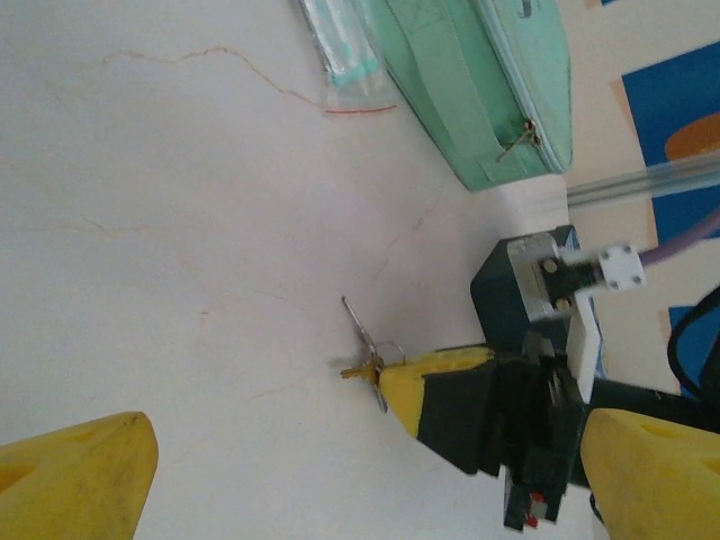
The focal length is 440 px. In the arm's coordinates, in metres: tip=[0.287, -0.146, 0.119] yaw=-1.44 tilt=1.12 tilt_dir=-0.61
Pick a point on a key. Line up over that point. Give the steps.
Key: at (362, 370)
Spot straight below the gripper: (123, 421)
Gap right in the image: about 0.132 m
Gap up in the image: about 0.023 m
Image right, in the arm's axes = (cos(yaw), sin(yaw)) = (cos(-1.44), sin(-1.44)) = (0.130, -0.991)
Image up, in the arm's axes = (-sin(yaw), cos(yaw)) = (0.991, 0.130)
Move = gap right * image right + gap up * image up = 0.132 * (0.130, -0.991) + 0.023 * (0.991, 0.130) = (0.040, -0.128) m
New position = tip + move = (0.287, -0.146) + (0.040, -0.128) = (0.327, -0.274) m
Distance to move = sqrt(0.040^2 + (-0.128)^2) = 0.134 m
Lined up already (within 0.02 m)? 0.134 >= 0.02, so no
